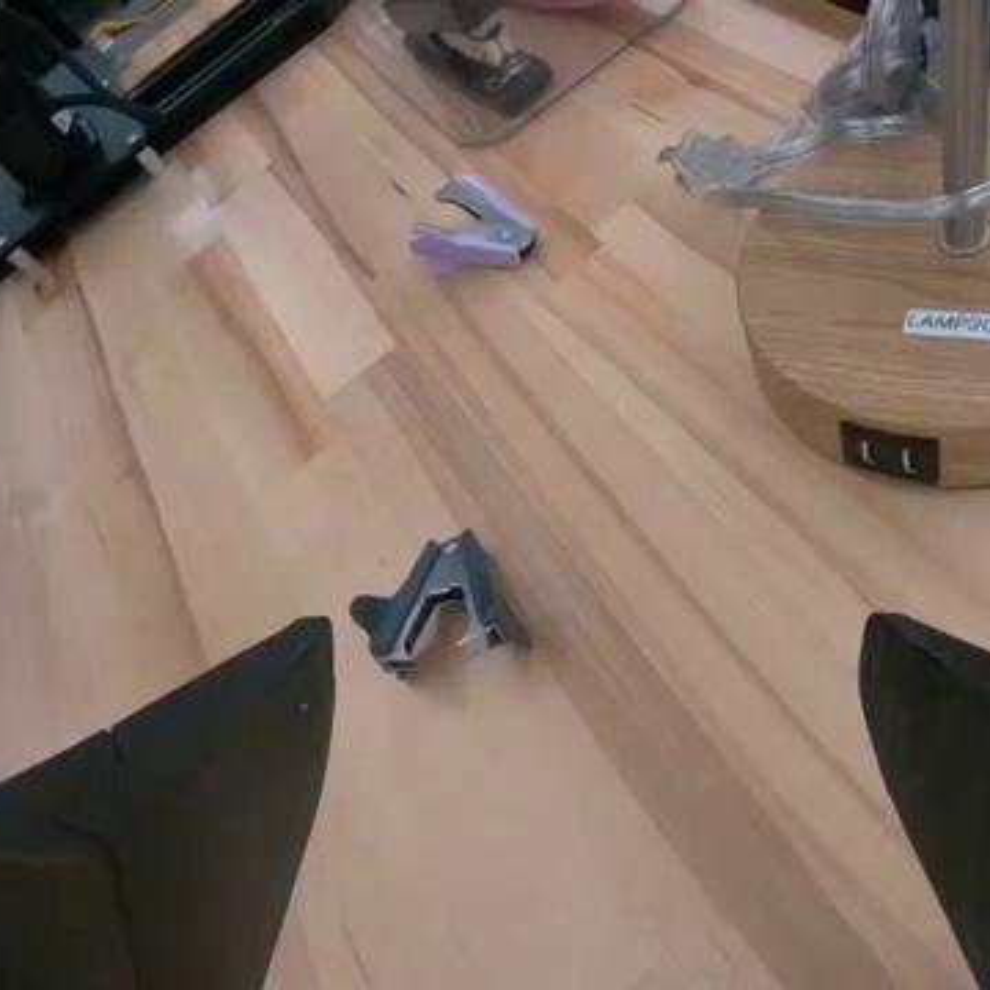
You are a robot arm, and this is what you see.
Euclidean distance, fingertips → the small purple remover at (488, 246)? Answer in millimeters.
316 millimeters.
